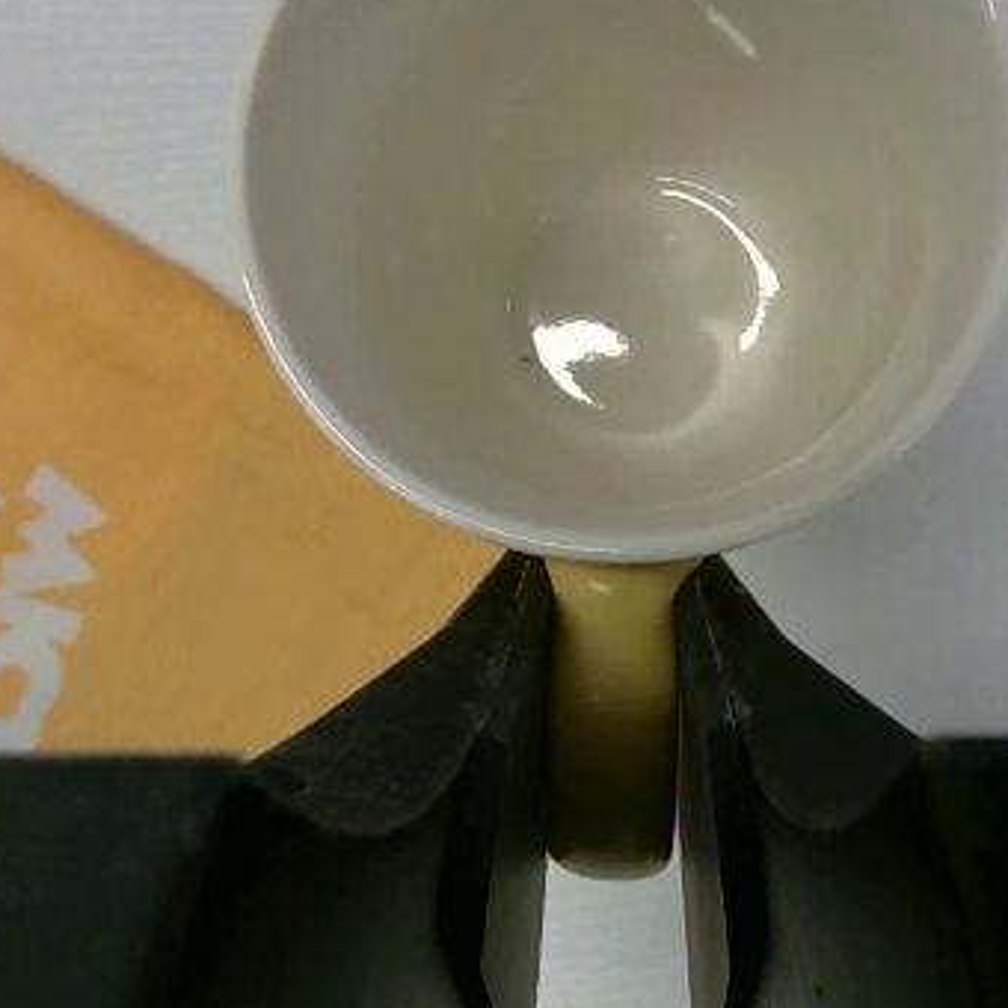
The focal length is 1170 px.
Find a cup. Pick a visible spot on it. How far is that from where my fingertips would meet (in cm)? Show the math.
Where the fingertips would meet: pixel (612, 565), depth ≈ 14.9 cm
Cup: pixel (638, 123), depth ≈ 15.8 cm
Forward = object depth − fingertip depth = 15.8 − 14.9 = 0.9 cm
Right of the fingertips ≈ 0.4 cm
Down from the fingertips ≈ -5.9 cm
Straight-line distance = √(forward² + right² + down²) = √(0.9² + 0.4² + (-5.9)²) = 6.0 cm
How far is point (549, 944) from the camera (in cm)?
28.8
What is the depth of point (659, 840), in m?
0.125
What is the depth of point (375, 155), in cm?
13.7
